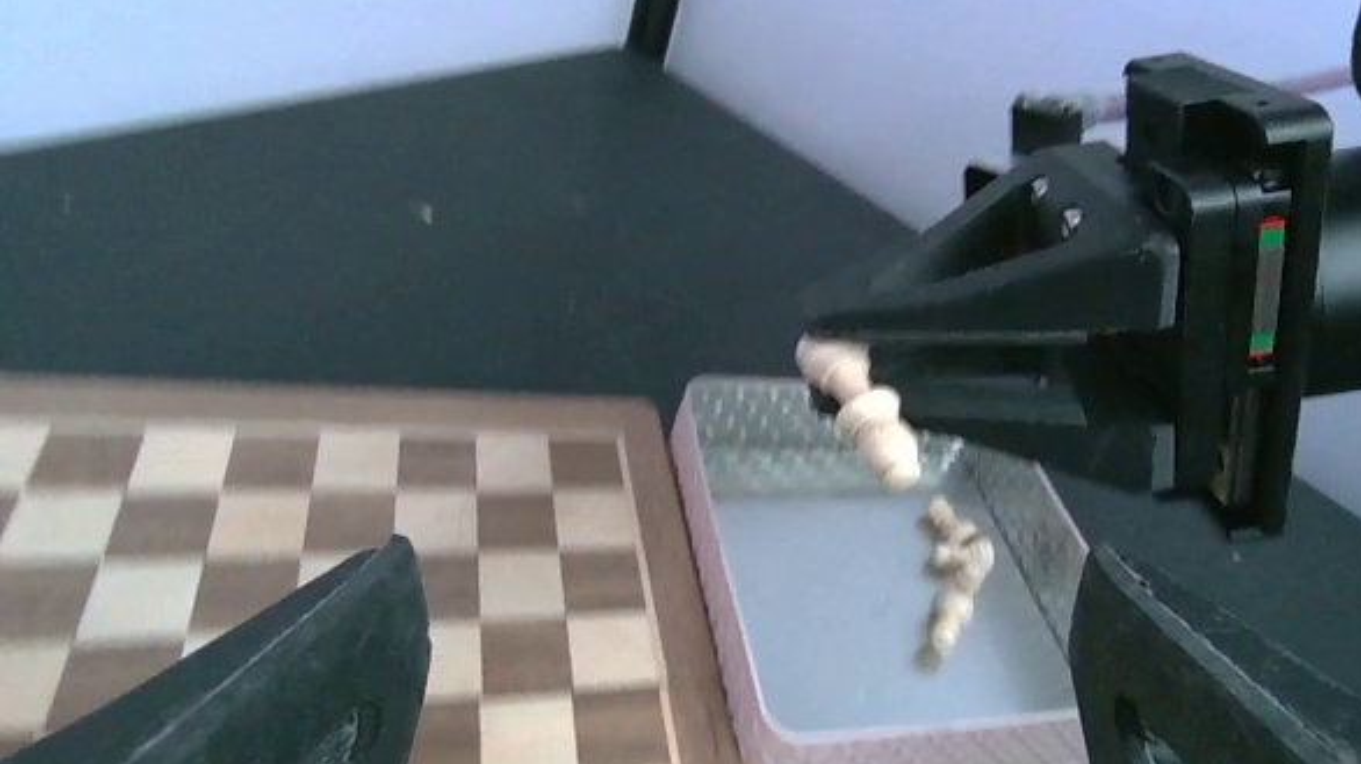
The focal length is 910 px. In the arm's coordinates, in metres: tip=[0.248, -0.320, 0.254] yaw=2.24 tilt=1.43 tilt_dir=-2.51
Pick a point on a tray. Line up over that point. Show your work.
Tray: at (818, 588)
Where the gripper would land: below the picture
Error right in the picture ≈ 0.094 m
Error up in the picture ≈ 0.197 m
Picture right, in the arm's axes = (cos(yaw), sin(yaw)) = (cos(2.24), sin(2.24)) = (-0.620, 0.784)
Picture up, in the arm's axes = (-sin(yaw), cos(yaw)) = (-0.784, -0.620)
Move = error right × picture right + error up × picture up = 0.094 × (-0.620, 0.784) + 0.197 × (-0.784, -0.620) = (-0.213, -0.048) m
New position = tip + move = (0.248, -0.320) + (-0.213, -0.048) = (0.035, -0.368) m
Distance to move = √((-0.213)² + (-0.048)²) = 0.218 m
Already lined up (within 0.02 m)? 0.218 ≥ 0.02, so no
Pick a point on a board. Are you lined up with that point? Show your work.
Board: at (168, 512)
Where the gripper would land: below the picture
Error right in the picture ≈ -0.156 m
Error up in the picture ≈ 0.156 m
Picture right, in the arm's axes = (cos(yaw), sin(yaw)) = (cos(2.24), sin(2.24)) = (-0.620, 0.784)
Picture up, in the arm's axes = (-sin(yaw), cos(yaw)) = (-0.784, -0.620)
Move = error right × picture right + error up × picture up = -0.156 × (-0.620, 0.784) + 0.156 × (-0.784, -0.620) = (-0.026, -0.219) m
New position = tip + move = (0.248, -0.320) + (-0.026, -0.219) = (0.222, -0.539) m
Distance to move = √((-0.026)² + (-0.219)²) = 0.221 m
Lined up (within 0.02 m)? 0.221 ≥ 0.02, so no
